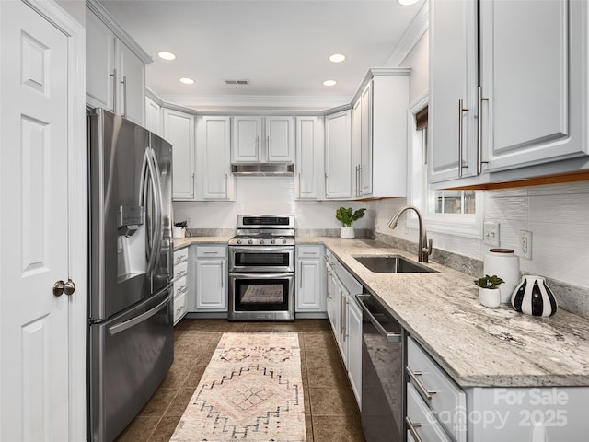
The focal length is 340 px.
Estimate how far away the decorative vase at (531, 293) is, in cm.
116.5
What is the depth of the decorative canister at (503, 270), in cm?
130.8
